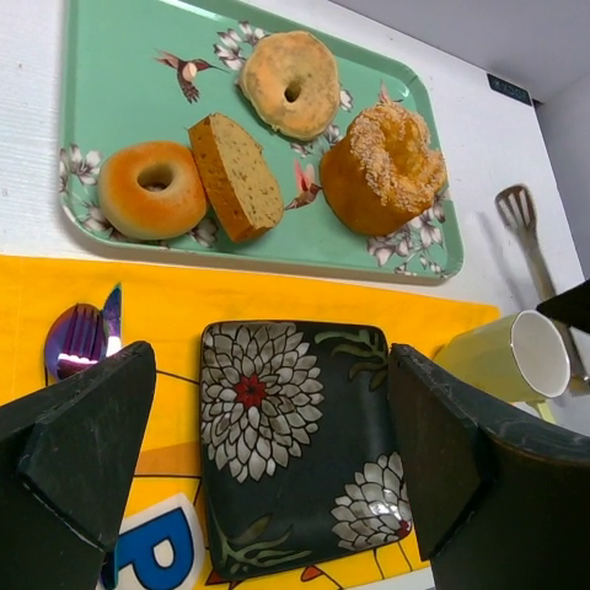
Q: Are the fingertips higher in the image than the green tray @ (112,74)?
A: No.
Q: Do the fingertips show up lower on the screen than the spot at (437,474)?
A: No.
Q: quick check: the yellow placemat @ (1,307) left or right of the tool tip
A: Left.
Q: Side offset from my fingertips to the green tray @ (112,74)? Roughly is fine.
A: 16 centimetres to the left.
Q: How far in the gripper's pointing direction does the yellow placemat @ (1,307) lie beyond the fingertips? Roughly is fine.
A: Approximately 13 centimetres.
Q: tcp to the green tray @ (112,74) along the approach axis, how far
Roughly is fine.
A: Approximately 36 centimetres.
